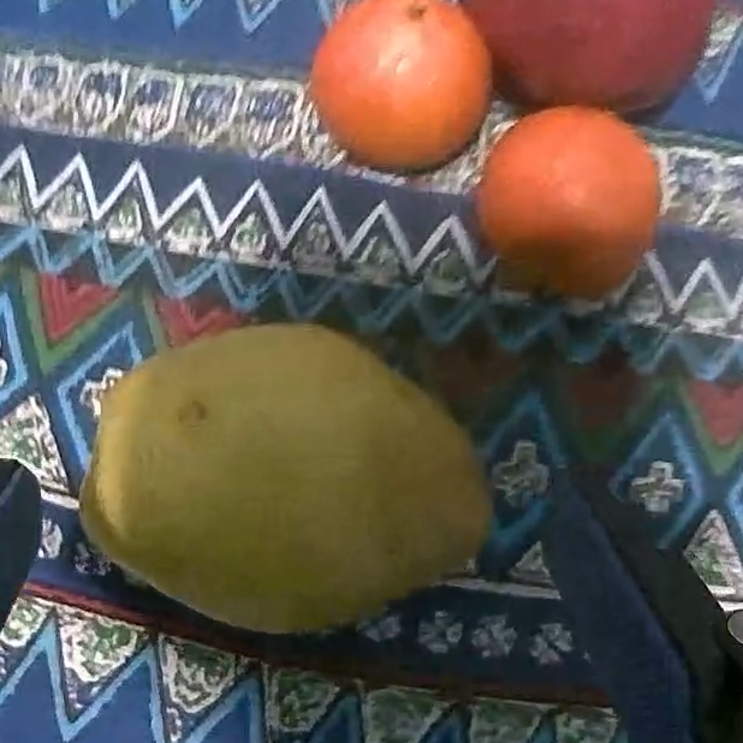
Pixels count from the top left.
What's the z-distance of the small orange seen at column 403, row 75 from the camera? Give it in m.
0.168 m

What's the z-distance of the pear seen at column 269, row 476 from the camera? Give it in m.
0.117 m

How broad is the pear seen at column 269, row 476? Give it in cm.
6.5 cm

